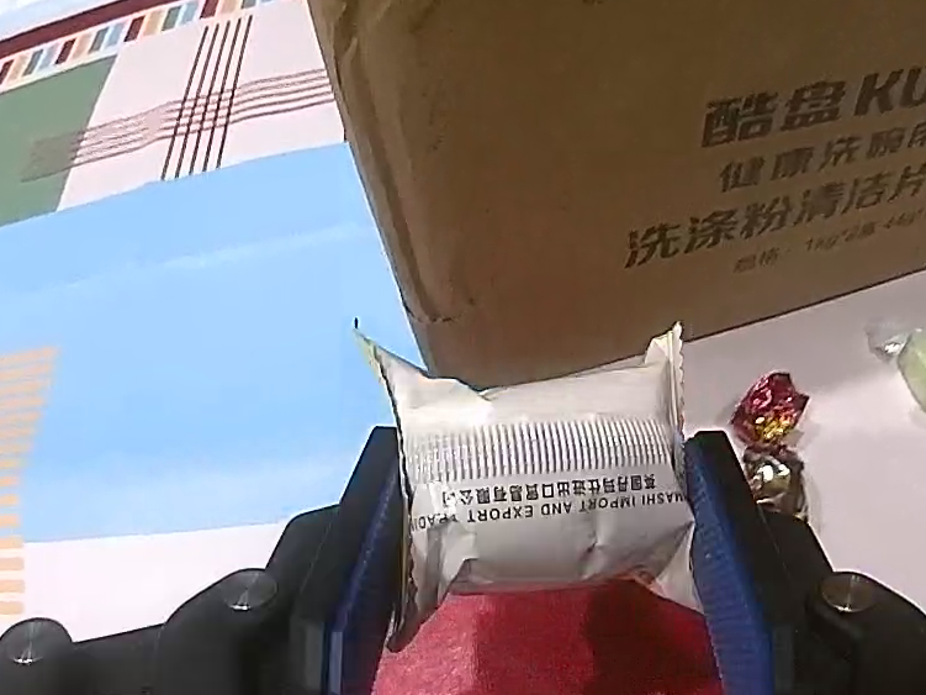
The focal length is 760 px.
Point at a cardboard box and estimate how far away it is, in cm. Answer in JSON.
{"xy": [710, 16], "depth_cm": 12.5}
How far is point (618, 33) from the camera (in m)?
0.12
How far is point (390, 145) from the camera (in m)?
0.13
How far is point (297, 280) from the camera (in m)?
0.24
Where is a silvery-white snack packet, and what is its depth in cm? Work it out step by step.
Pixel: (539, 484)
Edges: (405, 487), (681, 456)
Span in pixels = sqrt((681 - 405)^2 + (487 - 456)^2) = 278 px
Physical span ≈ 4.0 cm
Distance = focal length * physical span / span in pixels = 760 * 4.0 / 278 = 10.9 cm
